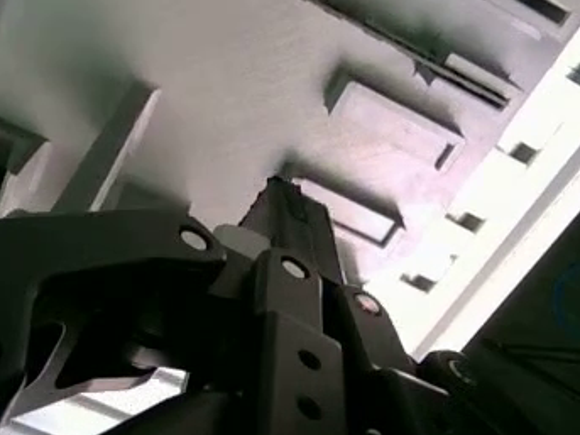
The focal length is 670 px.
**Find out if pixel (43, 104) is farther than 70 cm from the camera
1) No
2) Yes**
1) No

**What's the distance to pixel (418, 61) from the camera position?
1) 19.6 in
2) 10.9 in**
2) 10.9 in

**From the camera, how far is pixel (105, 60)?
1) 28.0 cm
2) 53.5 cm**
1) 28.0 cm

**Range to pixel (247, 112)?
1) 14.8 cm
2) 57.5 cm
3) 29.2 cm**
3) 29.2 cm

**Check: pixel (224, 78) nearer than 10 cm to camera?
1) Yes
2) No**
2) No

